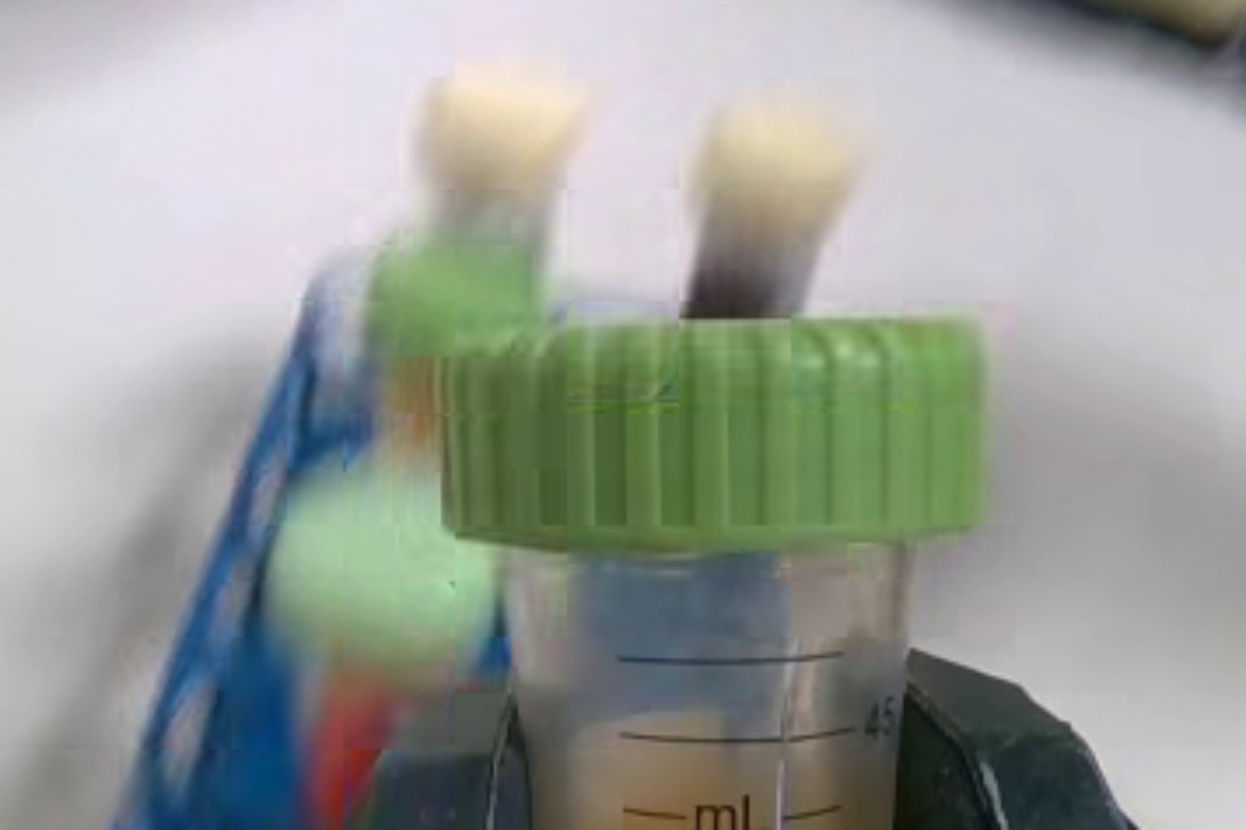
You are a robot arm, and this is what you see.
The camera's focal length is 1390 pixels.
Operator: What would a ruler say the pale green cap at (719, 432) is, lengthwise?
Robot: 31 mm.
